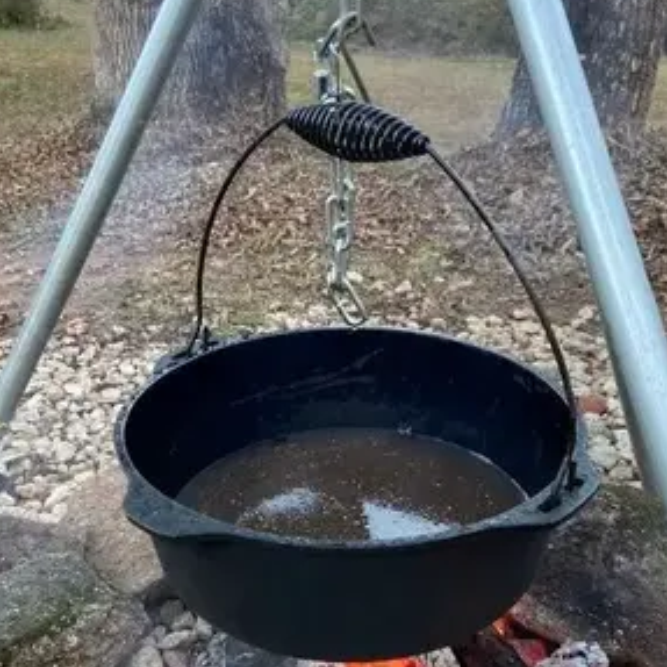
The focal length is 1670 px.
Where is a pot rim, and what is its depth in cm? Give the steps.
Location: (314, 544)
Opposite edges: (124, 470), (593, 470)
Size in pixels = 593 - 124 = 469 px
Physical size: about 28.3 cm
Depth = focal length * physical size / size in pixels = 1670 * 28.3 / 469 = 100.8 cm
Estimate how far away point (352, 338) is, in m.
1.33
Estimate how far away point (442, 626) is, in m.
1.05
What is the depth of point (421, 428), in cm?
135.3
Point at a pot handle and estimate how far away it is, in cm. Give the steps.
Location: (377, 147)
Opposite edges: (280, 119), (582, 482)
Size in pixels = sqrt((582 - 280)^2 + (482 - 119)^2) = 472 px
Physical size: about 31.5 cm
Depth = focal length * physical size / size in pixels = 1670 * 31.5 / 472 = 111.5 cm
